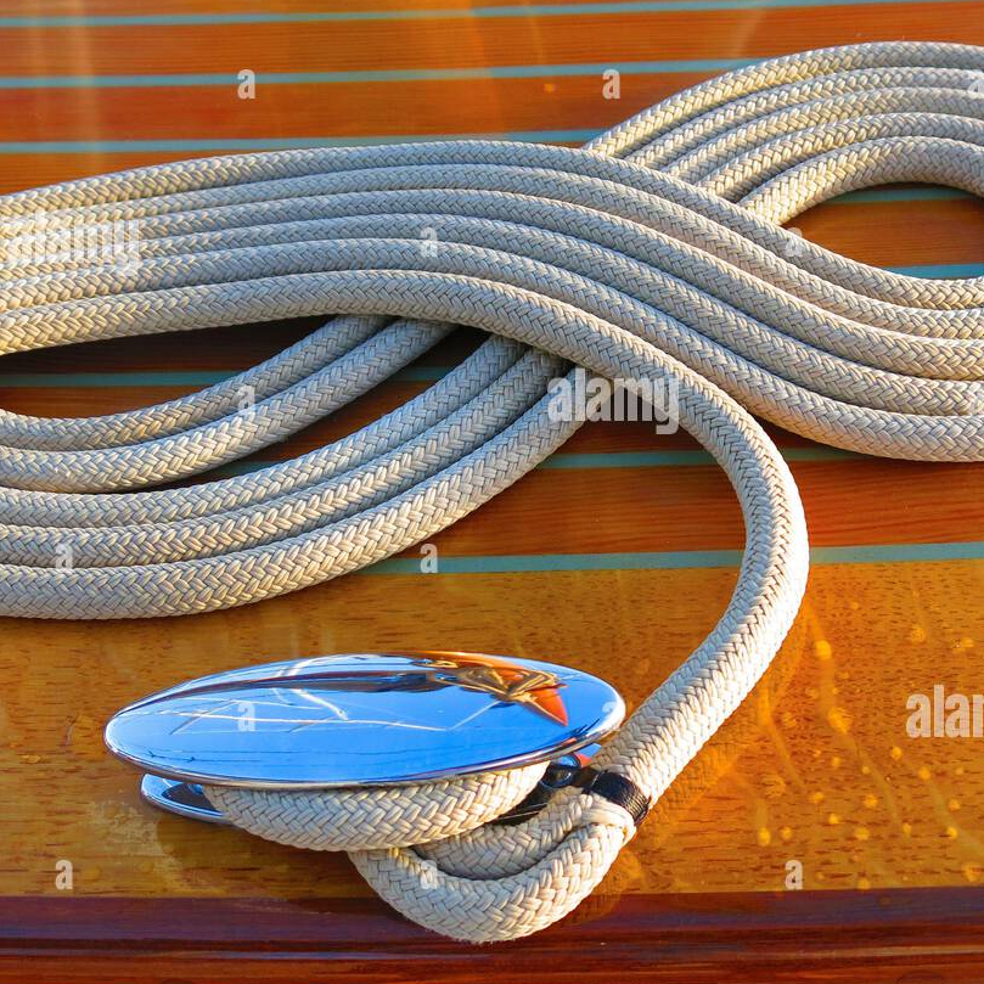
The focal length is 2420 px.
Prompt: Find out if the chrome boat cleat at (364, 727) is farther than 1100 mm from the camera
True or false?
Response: False.

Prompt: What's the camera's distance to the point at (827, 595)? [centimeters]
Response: About 69.8 cm.

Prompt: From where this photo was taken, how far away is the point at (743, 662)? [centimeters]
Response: About 64.9 cm.

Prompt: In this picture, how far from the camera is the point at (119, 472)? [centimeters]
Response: About 70.6 cm.

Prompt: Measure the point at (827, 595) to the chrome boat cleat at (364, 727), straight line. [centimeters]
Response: About 15.5 cm.

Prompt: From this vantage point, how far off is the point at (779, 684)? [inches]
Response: About 26.6 in.

